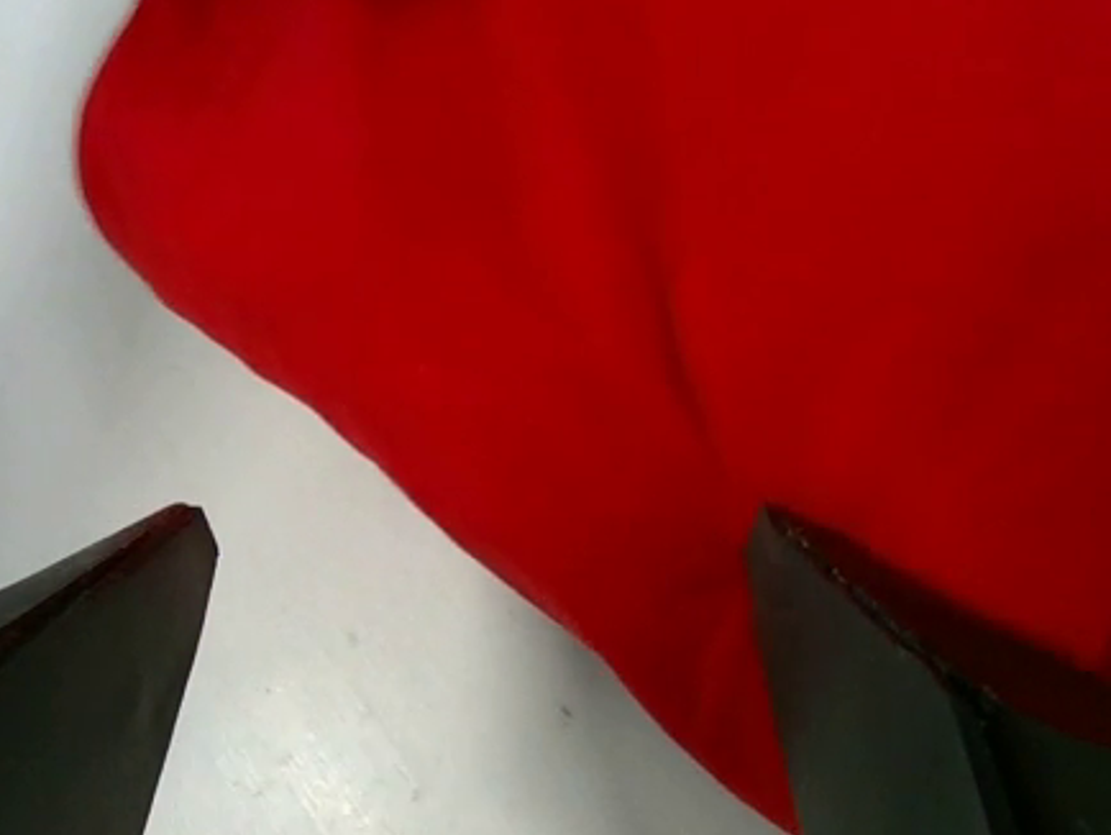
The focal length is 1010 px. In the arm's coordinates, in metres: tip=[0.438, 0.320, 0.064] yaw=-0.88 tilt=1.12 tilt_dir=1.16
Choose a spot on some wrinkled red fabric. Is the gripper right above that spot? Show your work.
Wrinkled red fabric: pixel (666, 160)
Where the gripper would land: (572, 525)
Offset right in the picture ≈ 0.013 m
Offset up in the picture ≈ 0.059 m
Picture right, in the arm's axes = (cos(yaw), sin(yaw)) = (cos(-0.88), sin(-0.88)) = (0.637, -0.771)
Picture up, in the arm's axes = (-sin(yaw), cos(yaw)) = (0.771, 0.637)
Move = offset right × picture right + offset up × picture up = 0.013 × (0.637, -0.771) + 0.059 × (0.771, 0.637) = (0.054, 0.028) m
Goal = tip + move = (0.438, 0.320) + (0.054, 0.028) = (0.492, 0.348) m
Length of the move = √(0.054² + 0.028²) = 0.061 m
Lined up (within 0.02 m)? 0.061 ≥ 0.02, so no
